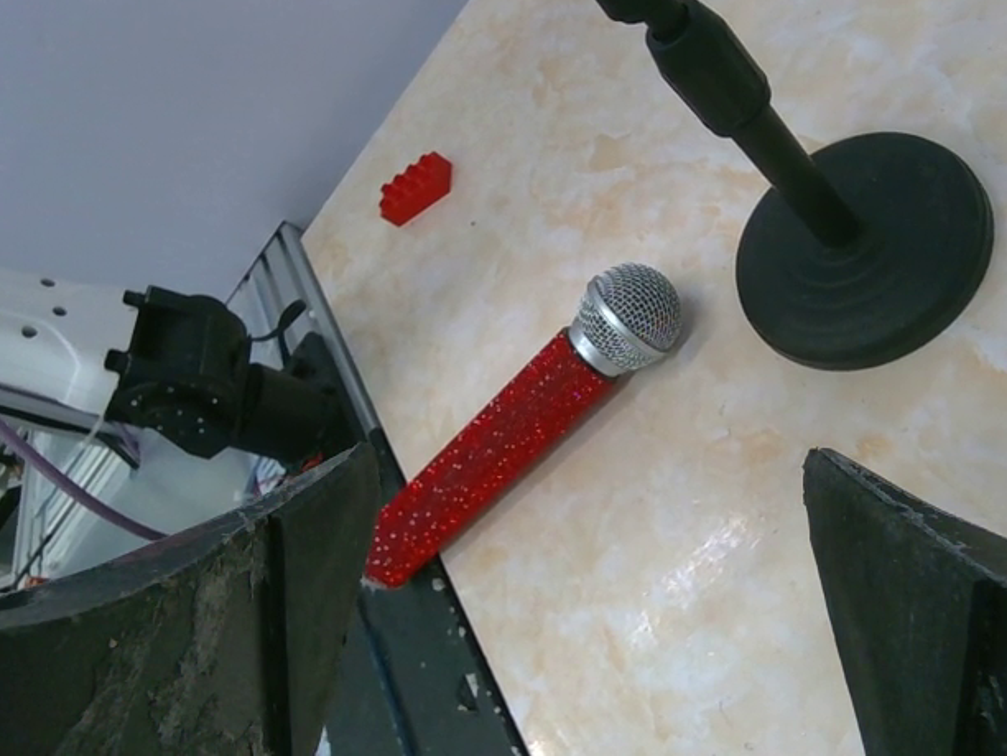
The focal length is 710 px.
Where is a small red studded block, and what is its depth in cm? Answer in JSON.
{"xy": [422, 183], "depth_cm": 55.7}
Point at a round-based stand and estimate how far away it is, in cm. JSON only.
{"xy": [848, 303], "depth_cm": 29.2}
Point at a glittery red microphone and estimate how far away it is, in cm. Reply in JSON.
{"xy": [621, 335], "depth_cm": 33.1}
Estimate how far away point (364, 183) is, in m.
0.666
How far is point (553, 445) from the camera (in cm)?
39.0
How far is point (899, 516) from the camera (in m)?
0.104
